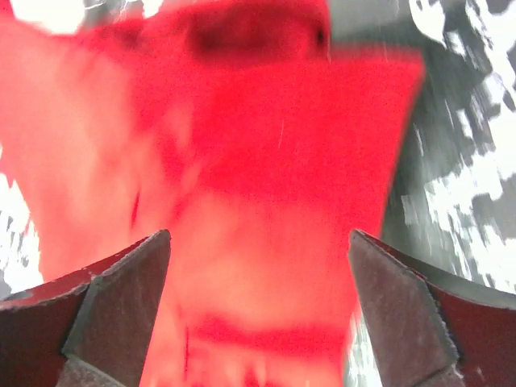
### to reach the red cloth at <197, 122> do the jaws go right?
Nope.

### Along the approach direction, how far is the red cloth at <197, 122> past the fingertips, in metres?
0.069 meters.

